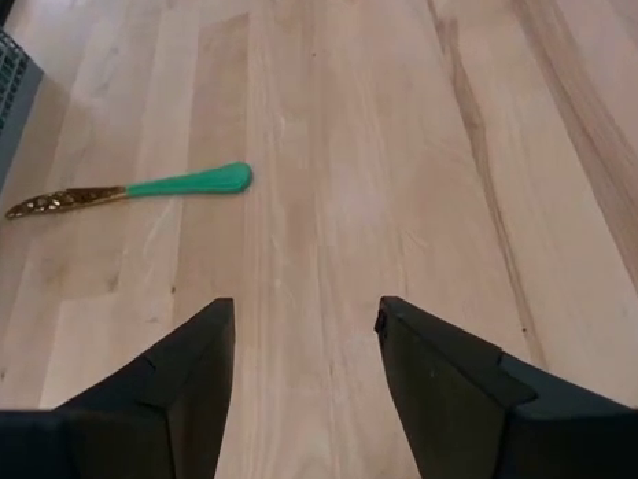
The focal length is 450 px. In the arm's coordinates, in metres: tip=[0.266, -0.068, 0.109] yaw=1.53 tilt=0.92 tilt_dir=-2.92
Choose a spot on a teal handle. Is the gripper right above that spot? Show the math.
Teal handle: at (228, 179)
Where the gripper would land: (373, 409)
Offset right in the image ≈ -0.078 m
Offset up in the image ≈ 0.151 m
Image right, in the arm's axes = (cos(yaw), sin(yaw)) = (cos(1.53), sin(1.53)) = (0.041, 0.999)
Image up, in the arm's axes = (-sin(yaw), cos(yaw)) = (-0.999, 0.041)
Move = offset right × image right + offset up × image up = -0.078 × (0.041, 0.999) + 0.151 × (-0.999, 0.041) = (-0.154, -0.072) m
Target = tip + move = (0.266, -0.068) + (-0.154, -0.072) = (0.112, -0.140) m
Distance to move = √((-0.154)² + (-0.072)²) = 0.170 m
Lined up (within 0.02 m)? 0.170 ≥ 0.02, so no
